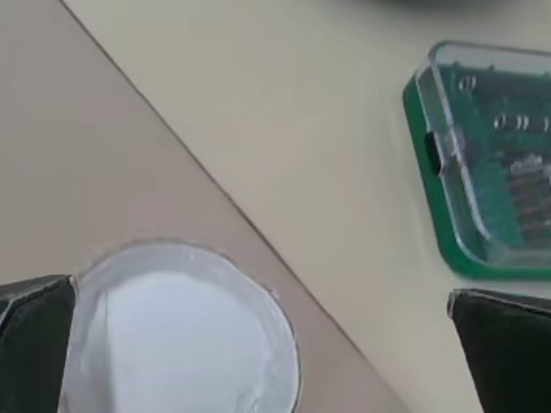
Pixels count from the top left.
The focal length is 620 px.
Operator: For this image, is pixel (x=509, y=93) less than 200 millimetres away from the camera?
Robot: No
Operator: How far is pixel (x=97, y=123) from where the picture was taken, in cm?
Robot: 24.8 centimetres
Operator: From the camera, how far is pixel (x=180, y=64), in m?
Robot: 0.280 metres
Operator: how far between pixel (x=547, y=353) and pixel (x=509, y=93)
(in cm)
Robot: 24.5 centimetres
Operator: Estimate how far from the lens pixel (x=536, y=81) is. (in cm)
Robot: 31.1 centimetres
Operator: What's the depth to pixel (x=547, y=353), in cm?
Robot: 7.8 centimetres
